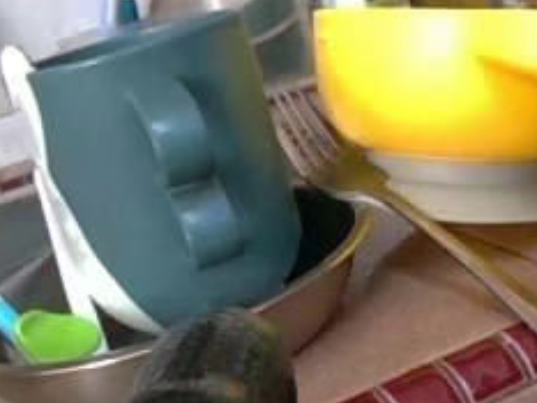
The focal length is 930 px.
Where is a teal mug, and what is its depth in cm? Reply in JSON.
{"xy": [167, 166], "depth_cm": 24.9}
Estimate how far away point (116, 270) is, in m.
0.290
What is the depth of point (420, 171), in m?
0.303
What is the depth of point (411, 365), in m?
0.260
